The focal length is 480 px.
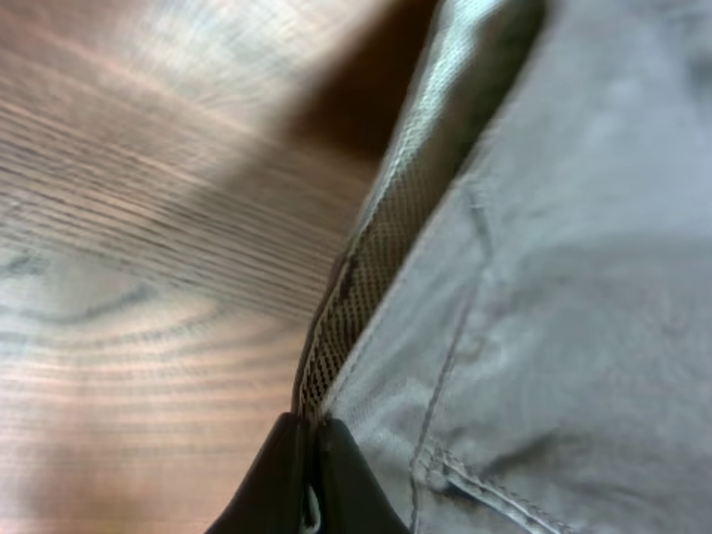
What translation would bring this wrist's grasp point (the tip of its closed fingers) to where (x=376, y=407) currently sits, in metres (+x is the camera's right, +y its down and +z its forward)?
(0.017, 0.025, 0.109)

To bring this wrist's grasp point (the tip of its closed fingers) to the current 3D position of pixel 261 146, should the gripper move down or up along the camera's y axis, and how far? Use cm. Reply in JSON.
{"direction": "up", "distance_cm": 7.5}

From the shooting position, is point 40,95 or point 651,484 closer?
point 40,95

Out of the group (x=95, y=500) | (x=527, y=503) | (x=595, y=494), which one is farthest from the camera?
(x=595, y=494)

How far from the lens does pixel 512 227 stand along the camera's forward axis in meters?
0.21

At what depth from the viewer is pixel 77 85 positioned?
0.426ft

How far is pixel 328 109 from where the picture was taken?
0.17 meters

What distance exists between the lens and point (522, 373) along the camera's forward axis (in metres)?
0.24

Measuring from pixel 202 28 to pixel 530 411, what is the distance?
0.22 m

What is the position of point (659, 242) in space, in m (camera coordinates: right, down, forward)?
(0.153, -0.012, 0.258)

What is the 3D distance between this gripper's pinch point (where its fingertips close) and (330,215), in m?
0.10

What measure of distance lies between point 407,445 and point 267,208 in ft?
0.41

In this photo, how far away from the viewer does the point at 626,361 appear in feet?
0.89

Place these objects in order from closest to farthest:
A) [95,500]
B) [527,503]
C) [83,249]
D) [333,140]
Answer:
1. [83,249]
2. [333,140]
3. [95,500]
4. [527,503]

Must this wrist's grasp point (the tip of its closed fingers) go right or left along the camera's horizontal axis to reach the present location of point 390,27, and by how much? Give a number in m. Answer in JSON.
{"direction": "right", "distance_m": 0.021}

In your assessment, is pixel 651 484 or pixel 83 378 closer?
pixel 83 378

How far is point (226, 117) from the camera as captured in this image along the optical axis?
0.15 m

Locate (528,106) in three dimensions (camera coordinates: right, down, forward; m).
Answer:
(0.067, -0.063, 0.194)

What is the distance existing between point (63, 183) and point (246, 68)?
0.07 m

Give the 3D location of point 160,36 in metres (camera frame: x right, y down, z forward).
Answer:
(-0.056, -0.066, 0.133)

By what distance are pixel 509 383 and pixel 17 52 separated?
232 millimetres

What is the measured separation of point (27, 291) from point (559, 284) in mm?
222

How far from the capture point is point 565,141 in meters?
0.21

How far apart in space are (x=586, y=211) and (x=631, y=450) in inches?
5.99

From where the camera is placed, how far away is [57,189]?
0.457 ft

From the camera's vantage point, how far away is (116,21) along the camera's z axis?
127 millimetres
